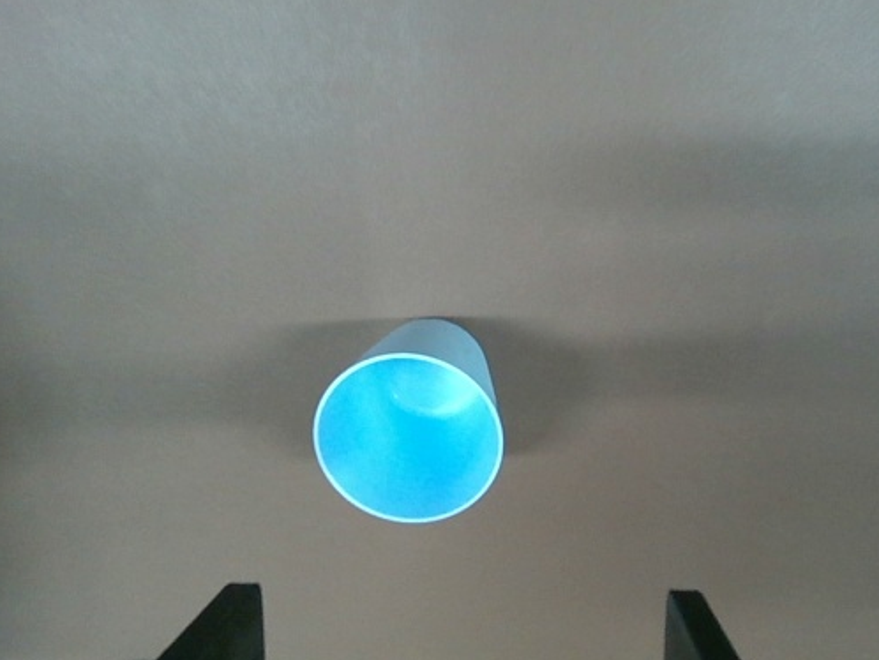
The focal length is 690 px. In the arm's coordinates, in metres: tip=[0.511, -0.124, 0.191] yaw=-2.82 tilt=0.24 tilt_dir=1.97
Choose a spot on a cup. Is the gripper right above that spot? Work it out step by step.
Cup: at (406, 435)
Going straight down, the gripper lands at: (479, 362)
Offset right in the image ≈ -0.037 m
Offset up in the image ≈ -0.029 m
Image right, in the arm's axes = (cos(yaw), sin(yaw)) = (cos(-2.82), sin(-2.82)) = (-0.949, -0.316)
Image up, in the arm's axes = (-sin(yaw), cos(yaw)) = (0.316, -0.949)
Move = offset right × image right + offset up × image up = -0.037 × (-0.949, -0.316) + (-0.029) × (0.316, -0.949) = (0.026, 0.039) m
Goal = tip + move = (0.511, -0.124) + (0.026, 0.039) = (0.537, -0.085) m
Length of the move = √(0.026² + 0.039²) = 0.047 m
Lined up (within 0.02 m)? 0.047 ≥ 0.02, so no
